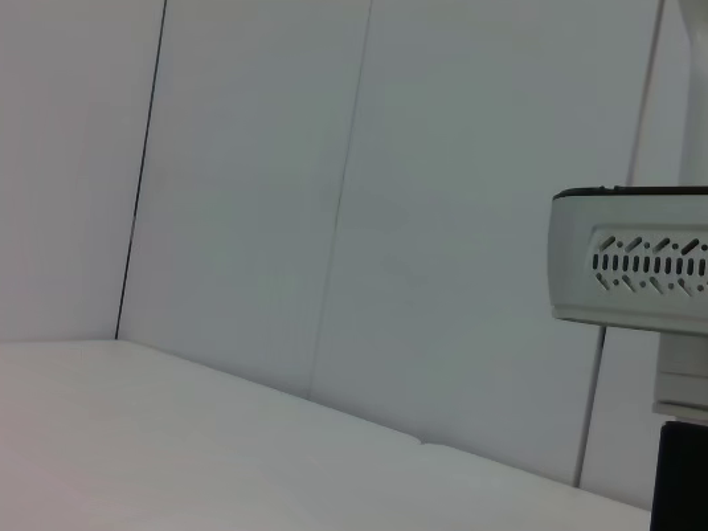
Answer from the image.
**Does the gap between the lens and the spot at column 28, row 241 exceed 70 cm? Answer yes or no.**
yes

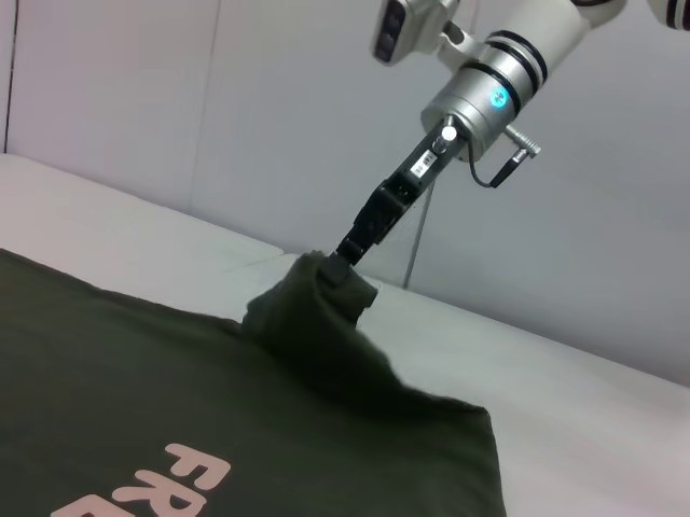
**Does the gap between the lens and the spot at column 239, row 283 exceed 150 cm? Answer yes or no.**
no

